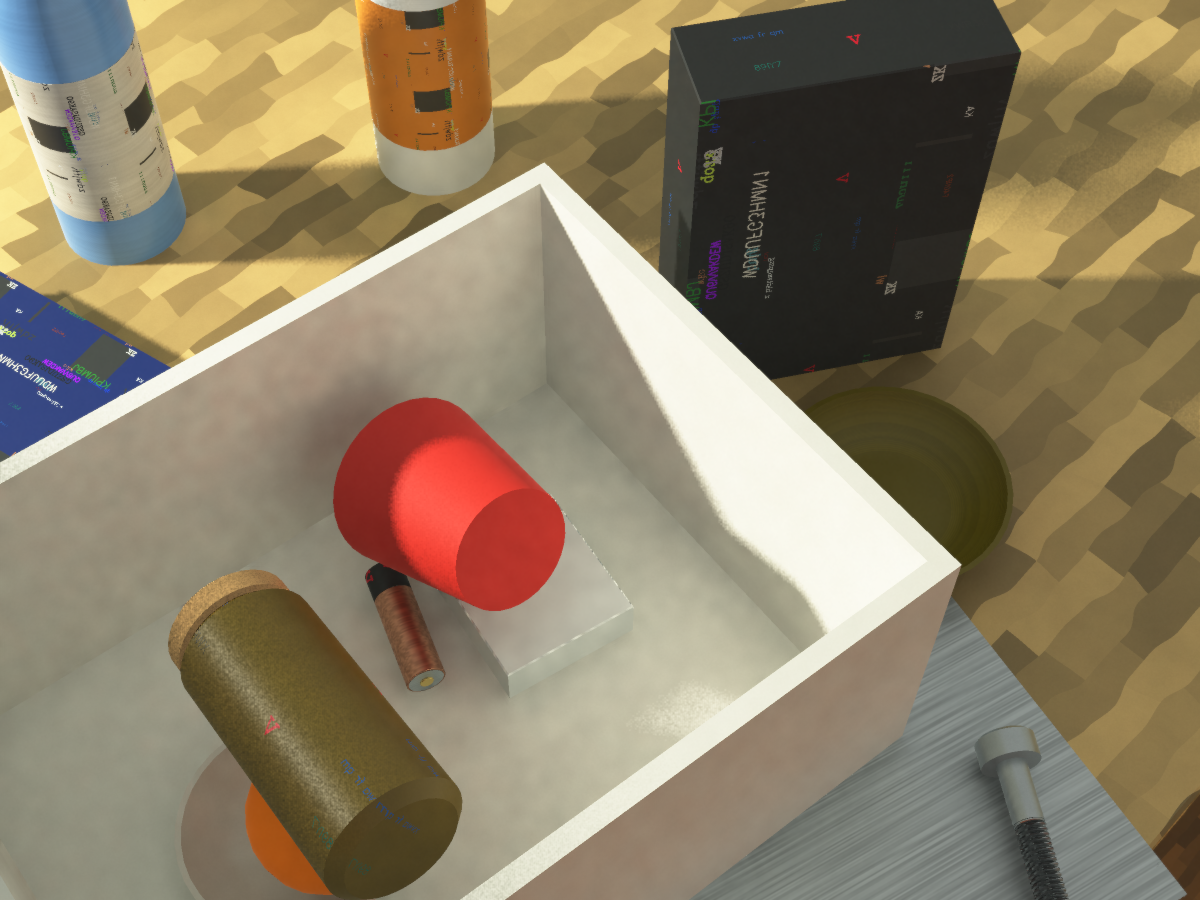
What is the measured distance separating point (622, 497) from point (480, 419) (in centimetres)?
9.6

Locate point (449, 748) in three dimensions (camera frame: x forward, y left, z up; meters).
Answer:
(0.868, 0.076, -0.151)

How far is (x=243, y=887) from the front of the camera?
2.692 feet

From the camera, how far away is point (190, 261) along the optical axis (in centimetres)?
105.7

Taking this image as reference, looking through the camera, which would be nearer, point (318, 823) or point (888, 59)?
point (318, 823)

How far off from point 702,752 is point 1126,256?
0.531 m

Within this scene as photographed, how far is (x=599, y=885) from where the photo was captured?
717 mm

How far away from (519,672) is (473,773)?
55 mm

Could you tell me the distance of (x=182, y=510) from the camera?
858 millimetres

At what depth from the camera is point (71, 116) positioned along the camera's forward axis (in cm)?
95.1

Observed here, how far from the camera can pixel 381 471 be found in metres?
0.835

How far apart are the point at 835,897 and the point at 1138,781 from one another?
0.169 meters

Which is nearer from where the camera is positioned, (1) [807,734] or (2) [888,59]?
(1) [807,734]

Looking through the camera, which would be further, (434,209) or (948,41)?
(434,209)

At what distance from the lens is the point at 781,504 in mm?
827

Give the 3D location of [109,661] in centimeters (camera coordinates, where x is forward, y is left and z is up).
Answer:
(89.5, 25.6, -11.0)

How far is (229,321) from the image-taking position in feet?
3.379
